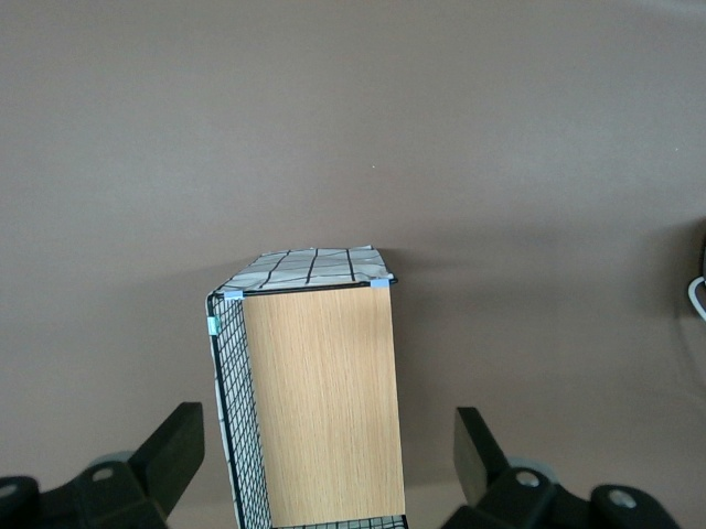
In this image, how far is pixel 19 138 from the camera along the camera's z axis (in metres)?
0.540

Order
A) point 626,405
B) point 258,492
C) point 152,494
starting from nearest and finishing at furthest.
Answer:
1. point 152,494
2. point 258,492
3. point 626,405

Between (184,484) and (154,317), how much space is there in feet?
1.621

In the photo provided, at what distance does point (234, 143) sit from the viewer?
21.45 inches

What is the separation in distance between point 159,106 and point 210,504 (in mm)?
557

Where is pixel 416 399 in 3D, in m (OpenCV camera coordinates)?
(0.085, 0.183, 0.605)

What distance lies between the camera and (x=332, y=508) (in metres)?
0.439

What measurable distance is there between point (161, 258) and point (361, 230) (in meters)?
0.266

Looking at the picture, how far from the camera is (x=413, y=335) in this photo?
591 mm

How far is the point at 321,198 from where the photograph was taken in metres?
0.560

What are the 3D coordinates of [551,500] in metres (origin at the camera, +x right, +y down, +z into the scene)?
(0.043, 0.051, 0.093)

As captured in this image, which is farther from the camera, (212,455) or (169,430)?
(212,455)

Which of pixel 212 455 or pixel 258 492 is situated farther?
pixel 212 455

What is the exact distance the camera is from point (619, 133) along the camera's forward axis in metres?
0.556

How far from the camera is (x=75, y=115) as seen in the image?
53.7 cm

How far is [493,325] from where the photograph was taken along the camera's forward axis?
59.1 cm

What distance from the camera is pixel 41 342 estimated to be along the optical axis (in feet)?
1.883

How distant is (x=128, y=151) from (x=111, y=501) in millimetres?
551

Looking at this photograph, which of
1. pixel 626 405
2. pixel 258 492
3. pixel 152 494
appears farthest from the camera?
pixel 626 405

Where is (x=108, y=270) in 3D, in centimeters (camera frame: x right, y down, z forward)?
(-32.8, 0.0, 56.4)

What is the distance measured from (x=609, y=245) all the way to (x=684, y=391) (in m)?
0.249

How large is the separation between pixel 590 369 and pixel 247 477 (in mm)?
485

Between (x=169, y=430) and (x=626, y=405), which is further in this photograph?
(x=626, y=405)
